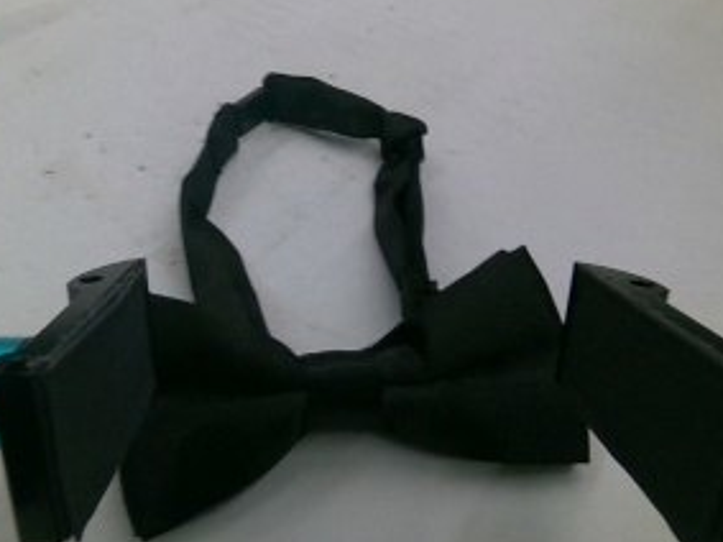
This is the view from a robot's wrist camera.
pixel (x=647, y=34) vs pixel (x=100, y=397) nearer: Pixel (x=100, y=397).
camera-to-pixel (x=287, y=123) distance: 18.8 cm.
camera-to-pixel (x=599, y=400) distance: 9.0 cm.
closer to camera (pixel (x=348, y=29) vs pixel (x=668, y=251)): Pixel (x=668, y=251).
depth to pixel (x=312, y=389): 10.4 cm.
